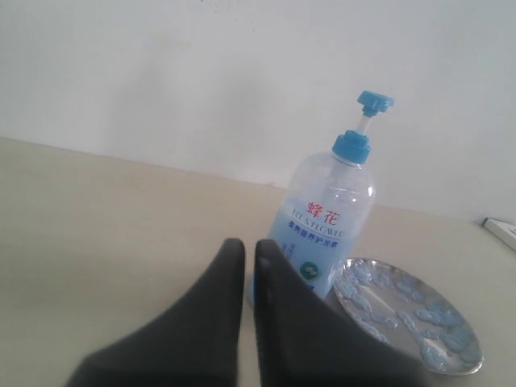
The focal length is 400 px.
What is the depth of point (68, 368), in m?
0.304
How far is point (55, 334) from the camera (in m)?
0.326
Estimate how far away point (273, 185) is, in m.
0.750
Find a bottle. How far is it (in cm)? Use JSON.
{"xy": [328, 201], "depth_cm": 36.7}
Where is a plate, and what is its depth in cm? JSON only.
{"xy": [395, 306], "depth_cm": 50.0}
